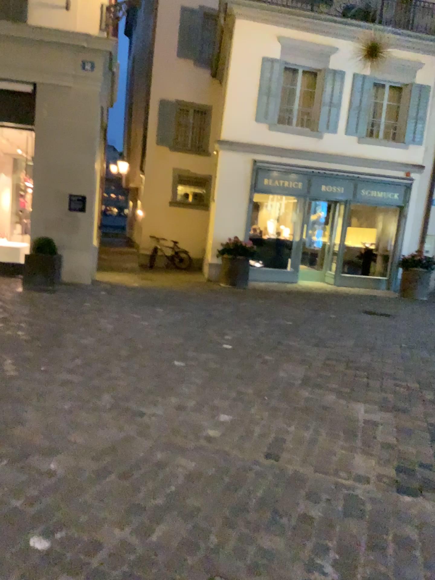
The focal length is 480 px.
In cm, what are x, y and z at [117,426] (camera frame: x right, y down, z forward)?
(-60, 86, 291)

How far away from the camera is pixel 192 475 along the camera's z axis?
243 cm

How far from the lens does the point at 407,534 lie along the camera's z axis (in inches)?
83.4

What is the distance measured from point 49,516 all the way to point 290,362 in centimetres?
296

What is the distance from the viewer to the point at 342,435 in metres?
3.10

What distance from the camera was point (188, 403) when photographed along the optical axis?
3395 mm

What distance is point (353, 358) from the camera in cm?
493

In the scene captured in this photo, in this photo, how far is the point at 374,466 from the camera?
2.72 meters

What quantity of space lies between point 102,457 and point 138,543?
701 mm

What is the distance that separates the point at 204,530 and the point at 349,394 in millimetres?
2179

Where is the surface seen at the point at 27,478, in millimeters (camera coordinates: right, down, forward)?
(-884, 907, 2244)

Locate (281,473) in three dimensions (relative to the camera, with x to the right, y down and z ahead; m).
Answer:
(0.34, 1.01, 2.55)

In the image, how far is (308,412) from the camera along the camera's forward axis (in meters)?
3.43

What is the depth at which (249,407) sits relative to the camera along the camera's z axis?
3418mm

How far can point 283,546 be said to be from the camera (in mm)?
1956

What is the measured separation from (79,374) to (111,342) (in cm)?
94

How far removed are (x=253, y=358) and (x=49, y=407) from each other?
6.83 feet
